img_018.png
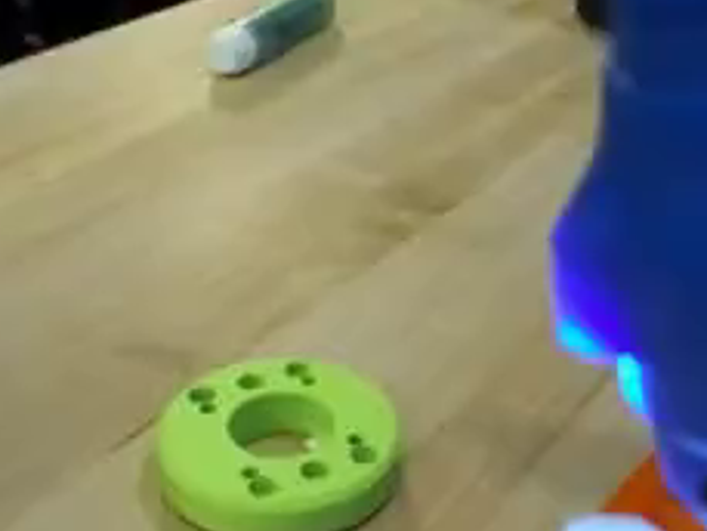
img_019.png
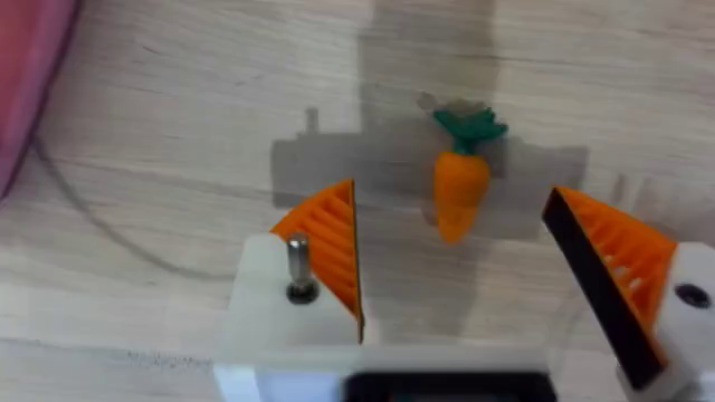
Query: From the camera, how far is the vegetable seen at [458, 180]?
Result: Close to 8.4 inches.
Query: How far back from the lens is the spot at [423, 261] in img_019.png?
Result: About 10.1 inches from the camera.
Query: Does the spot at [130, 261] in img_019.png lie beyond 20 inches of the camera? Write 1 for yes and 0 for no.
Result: 0
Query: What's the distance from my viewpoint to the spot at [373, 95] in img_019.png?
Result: The camera is 8.5 inches from the spot at [373, 95] in img_019.png.
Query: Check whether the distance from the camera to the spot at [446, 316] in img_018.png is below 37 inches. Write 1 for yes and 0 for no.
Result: 1
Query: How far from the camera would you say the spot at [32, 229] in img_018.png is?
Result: Estimated at 22.8 inches.
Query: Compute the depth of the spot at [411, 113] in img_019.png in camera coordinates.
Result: It's roughly 8.7 inches from the lens.
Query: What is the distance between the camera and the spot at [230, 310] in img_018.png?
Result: Somewhere near 20.4 inches.
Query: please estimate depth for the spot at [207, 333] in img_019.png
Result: Roughly 10.6 inches from the viewpoint.
